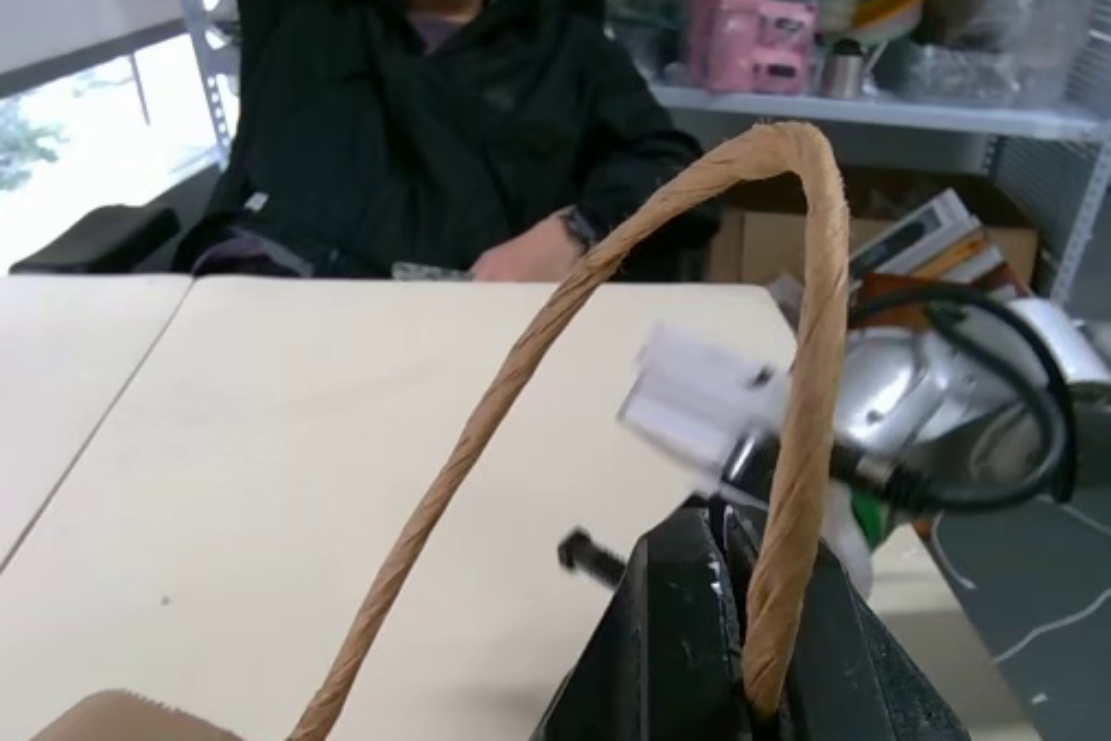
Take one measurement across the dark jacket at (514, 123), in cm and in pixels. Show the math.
Real size ≈ 48.0 cm
Edge pixels: (242, 113), (675, 129)
Apparent size = √((675 - 242)² + (129 - 113)²) = 433 px
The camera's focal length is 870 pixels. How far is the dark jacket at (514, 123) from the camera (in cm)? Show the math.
Distance from the camera = focal length · real size / apparent size = 870 · 48.0 / 433 = 96.4 cm
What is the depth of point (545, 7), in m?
1.023
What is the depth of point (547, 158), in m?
0.922
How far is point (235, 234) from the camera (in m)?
0.896
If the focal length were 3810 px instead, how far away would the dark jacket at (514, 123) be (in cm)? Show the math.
Distance from the camera = focal length · real size / apparent size = 3810 · 48.0 / 433 = 422.4 cm
